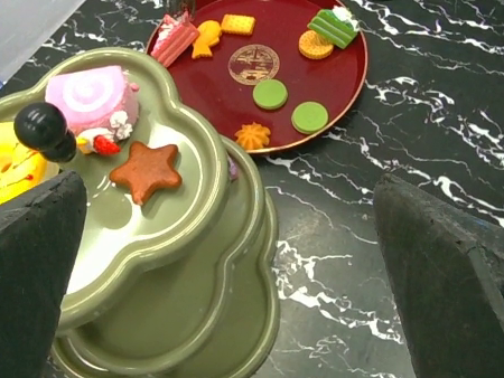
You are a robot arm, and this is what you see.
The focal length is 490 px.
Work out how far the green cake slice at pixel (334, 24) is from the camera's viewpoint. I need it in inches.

~25.1 in

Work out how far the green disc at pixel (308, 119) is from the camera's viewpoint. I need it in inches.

~24.0 in

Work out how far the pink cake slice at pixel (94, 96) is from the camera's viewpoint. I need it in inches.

~12.9 in

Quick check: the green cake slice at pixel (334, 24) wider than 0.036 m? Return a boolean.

true

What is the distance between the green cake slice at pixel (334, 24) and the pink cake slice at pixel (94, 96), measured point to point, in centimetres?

~39.9 cm

